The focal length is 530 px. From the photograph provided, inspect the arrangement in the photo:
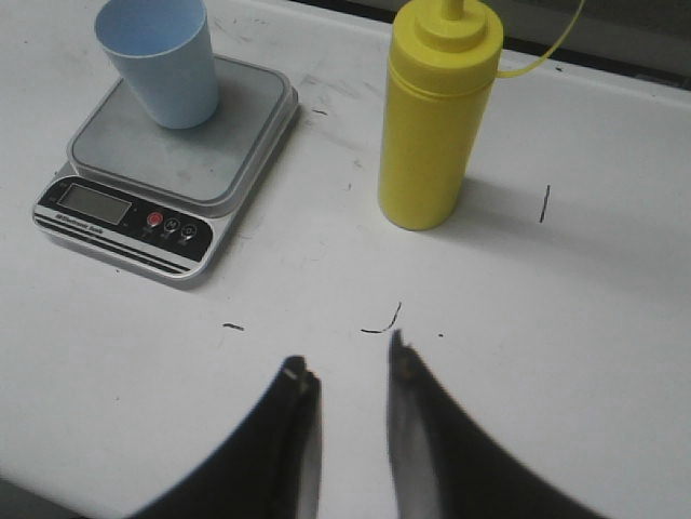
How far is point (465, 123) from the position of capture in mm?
313

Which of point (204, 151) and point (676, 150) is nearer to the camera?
point (204, 151)

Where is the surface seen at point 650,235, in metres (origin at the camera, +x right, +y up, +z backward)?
(0.240, 0.009, -0.418)

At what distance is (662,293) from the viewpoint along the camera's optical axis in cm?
39.4

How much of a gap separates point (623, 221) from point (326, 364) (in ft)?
0.857

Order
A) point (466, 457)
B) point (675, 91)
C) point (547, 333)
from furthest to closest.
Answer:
point (675, 91) > point (547, 333) > point (466, 457)

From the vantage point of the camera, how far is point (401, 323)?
1.255ft

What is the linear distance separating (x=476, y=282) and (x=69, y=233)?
0.999ft

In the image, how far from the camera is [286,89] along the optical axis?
44.0cm

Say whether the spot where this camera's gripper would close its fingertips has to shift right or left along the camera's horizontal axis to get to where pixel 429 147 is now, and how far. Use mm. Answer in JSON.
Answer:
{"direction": "right", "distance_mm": 51}

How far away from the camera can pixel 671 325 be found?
381mm

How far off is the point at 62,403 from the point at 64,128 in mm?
247

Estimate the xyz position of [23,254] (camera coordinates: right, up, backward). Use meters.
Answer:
(-0.243, -0.006, -0.409)

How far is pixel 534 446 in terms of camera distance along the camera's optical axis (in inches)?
13.44

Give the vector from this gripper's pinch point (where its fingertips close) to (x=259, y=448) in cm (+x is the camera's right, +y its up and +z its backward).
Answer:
(-1.5, 0.3, 4.0)

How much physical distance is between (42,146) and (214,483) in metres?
0.477

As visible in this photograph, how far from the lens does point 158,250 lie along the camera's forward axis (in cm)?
38.6

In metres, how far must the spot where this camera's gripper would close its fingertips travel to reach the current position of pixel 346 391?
0.251

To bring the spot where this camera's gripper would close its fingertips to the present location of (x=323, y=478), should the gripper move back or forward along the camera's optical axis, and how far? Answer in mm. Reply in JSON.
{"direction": "forward", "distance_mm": 216}

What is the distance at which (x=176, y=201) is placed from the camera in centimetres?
39.9

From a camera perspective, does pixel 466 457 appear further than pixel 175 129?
No

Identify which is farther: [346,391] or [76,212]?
[76,212]

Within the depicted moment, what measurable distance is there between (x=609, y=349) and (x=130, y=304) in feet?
1.120

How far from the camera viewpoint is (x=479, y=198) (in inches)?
17.16

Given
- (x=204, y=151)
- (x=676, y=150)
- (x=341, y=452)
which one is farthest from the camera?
(x=676, y=150)

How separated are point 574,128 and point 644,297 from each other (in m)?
0.163

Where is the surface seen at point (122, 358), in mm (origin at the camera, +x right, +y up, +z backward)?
(-151, -77, -369)
